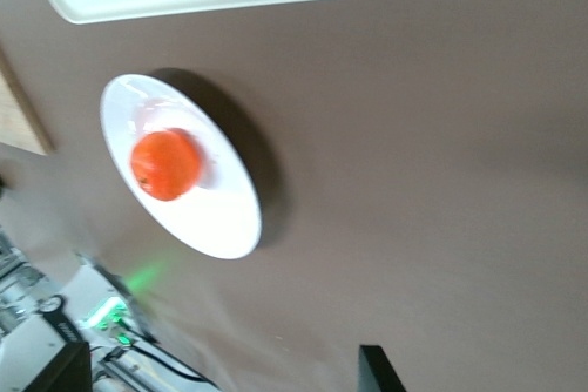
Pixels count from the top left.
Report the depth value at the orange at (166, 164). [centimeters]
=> about 44.5 centimeters
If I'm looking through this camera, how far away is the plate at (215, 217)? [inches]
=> about 19.9 inches
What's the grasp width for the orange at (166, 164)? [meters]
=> about 0.070 meters
